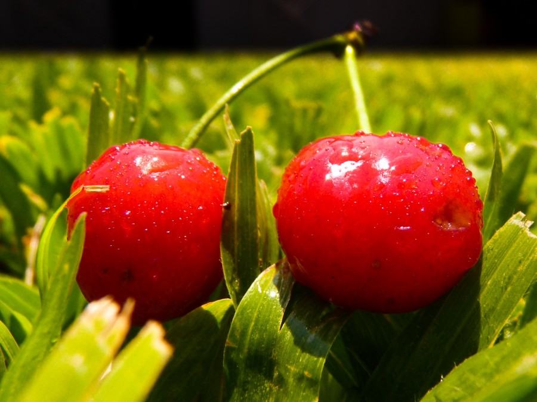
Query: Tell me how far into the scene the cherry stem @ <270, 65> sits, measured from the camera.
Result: 11.0 cm.
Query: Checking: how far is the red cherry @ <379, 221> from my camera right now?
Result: Close to 8.5 cm.
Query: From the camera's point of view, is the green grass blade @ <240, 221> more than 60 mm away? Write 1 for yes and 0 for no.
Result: 1
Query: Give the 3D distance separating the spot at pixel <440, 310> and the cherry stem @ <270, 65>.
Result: About 4.0 cm apart.
